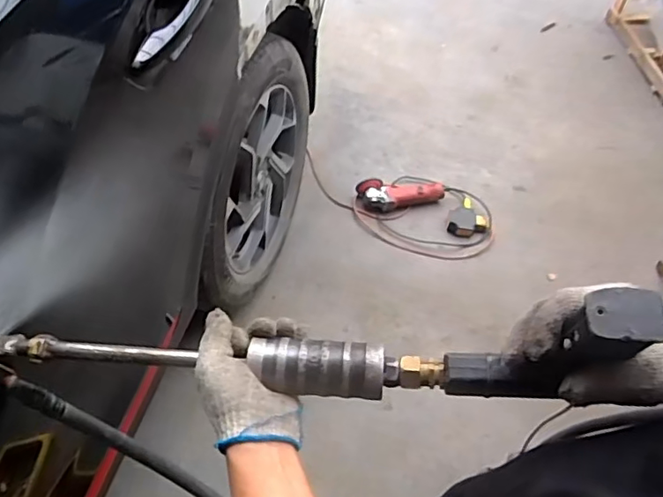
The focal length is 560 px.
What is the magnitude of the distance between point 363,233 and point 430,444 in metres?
0.71

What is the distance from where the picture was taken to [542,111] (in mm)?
2182

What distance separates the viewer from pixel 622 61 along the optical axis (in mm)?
2413

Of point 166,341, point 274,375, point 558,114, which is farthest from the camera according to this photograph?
point 558,114

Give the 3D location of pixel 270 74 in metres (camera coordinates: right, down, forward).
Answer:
(-0.137, -0.388, 1.240)

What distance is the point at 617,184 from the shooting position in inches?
76.08

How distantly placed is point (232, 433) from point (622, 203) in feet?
5.96

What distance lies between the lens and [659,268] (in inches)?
68.91

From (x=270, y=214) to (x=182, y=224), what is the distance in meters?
0.57

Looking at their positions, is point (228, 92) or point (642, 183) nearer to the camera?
point (228, 92)

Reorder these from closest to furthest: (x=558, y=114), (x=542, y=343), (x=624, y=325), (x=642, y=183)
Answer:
(x=624, y=325) → (x=542, y=343) → (x=642, y=183) → (x=558, y=114)

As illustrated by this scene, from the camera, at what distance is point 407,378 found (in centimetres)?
47.0

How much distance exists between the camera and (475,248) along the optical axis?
1.76m

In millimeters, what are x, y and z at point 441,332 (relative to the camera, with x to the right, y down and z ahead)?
(314, 241, 1603)

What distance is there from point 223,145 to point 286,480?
32.96 inches

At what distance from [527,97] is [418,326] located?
1162mm

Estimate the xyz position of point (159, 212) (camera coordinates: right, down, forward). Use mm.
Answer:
(-255, -53, 822)

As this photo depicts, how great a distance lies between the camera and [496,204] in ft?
6.09

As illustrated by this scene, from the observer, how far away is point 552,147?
2046 mm

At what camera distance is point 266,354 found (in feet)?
1.57

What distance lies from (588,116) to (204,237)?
1.68m

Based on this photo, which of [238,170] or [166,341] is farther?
[238,170]

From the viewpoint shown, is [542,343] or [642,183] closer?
[542,343]
